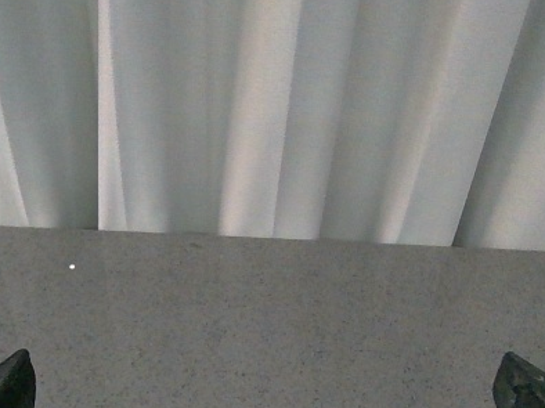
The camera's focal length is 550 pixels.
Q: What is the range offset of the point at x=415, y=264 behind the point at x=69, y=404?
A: About 24.8 centimeters.
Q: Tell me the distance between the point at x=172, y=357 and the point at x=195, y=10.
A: About 35.0 centimeters.
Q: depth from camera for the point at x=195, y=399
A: About 43.3 centimeters.
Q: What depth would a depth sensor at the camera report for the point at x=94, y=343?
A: About 47.9 centimeters.
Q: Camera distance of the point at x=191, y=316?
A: About 53.1 centimeters.
